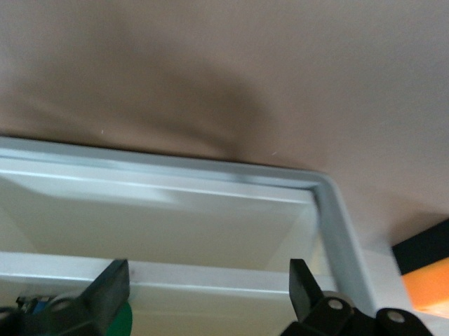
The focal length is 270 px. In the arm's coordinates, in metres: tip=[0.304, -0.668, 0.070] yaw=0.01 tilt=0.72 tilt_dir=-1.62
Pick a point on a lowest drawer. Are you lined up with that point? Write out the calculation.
Lowest drawer: at (162, 209)
Going straight down, the gripper lands at: (209, 273)
Offset right in the picture: about -0.042 m
Offset up in the picture: about -0.012 m (measured parallel to the ground, though from here the point appears above the landing spot)
Picture right, in the arm's axes = (cos(yaw), sin(yaw)) = (cos(0.01), sin(0.01)) = (1.000, 0.010)
Picture up, in the arm's axes = (-sin(yaw), cos(yaw)) = (-0.010, 1.000)
Move = offset right * picture right + offset up * picture up = -0.042 * (1.000, 0.010) + (-0.012) * (-0.010, 1.000) = (-0.042, -0.012) m
New position = tip + move = (0.304, -0.668) + (-0.042, -0.012) = (0.262, -0.680) m
Distance to move = sqrt((-0.042)^2 + (-0.012)^2) = 0.044 m
Lined up (within 0.02 m)? 0.044 >= 0.02, so no
